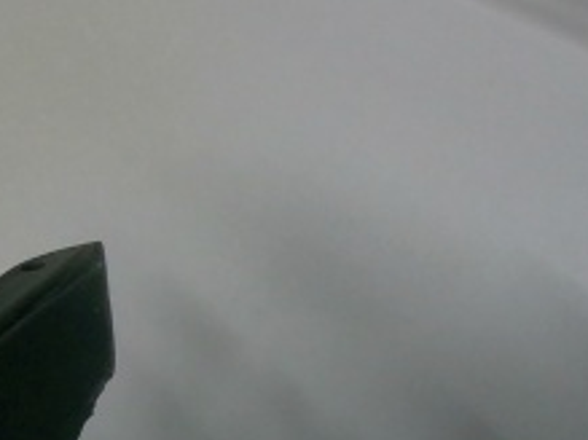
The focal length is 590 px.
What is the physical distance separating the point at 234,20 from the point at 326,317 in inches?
4.57

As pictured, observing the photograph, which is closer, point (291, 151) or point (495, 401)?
point (495, 401)

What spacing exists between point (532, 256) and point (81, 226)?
0.117 metres

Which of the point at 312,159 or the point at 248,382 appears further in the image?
the point at 312,159

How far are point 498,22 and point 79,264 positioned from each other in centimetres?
17.1

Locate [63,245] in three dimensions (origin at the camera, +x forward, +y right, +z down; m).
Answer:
(0.153, -0.058, 0.007)

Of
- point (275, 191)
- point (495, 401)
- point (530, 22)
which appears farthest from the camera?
point (530, 22)

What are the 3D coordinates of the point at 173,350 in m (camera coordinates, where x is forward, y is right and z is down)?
(0.136, -0.027, 0.030)

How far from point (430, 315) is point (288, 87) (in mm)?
86

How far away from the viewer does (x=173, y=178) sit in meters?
0.165

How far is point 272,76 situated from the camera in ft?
0.613

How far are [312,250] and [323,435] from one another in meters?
0.046

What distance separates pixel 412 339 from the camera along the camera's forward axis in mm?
134

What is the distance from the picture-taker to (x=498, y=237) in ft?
0.490

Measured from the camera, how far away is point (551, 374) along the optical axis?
0.420 feet

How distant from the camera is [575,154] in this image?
0.540 ft

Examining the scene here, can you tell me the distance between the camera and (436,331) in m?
0.135

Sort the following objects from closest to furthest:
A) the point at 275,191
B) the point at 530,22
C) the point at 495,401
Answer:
the point at 495,401 < the point at 275,191 < the point at 530,22

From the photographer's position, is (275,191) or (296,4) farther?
(296,4)

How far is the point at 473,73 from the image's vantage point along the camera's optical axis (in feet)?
0.606

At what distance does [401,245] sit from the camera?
14.9cm

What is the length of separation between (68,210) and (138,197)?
18 millimetres

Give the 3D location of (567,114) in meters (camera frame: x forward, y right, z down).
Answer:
(0.174, 0.084, -0.033)
